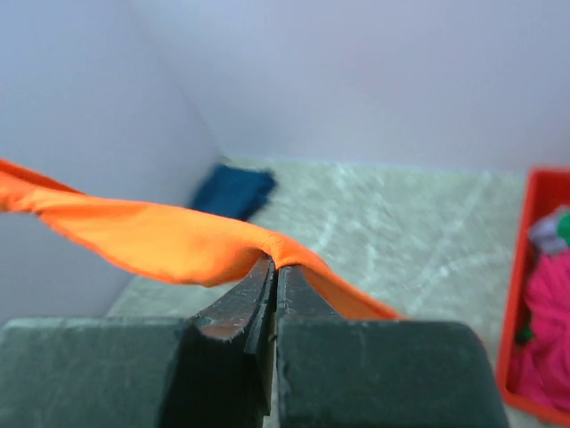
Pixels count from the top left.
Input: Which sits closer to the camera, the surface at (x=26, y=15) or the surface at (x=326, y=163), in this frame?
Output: The surface at (x=26, y=15)
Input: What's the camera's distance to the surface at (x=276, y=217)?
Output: About 90.7 cm
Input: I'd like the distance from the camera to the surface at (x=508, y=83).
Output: About 61.6 cm
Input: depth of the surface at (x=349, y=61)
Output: About 72.3 cm
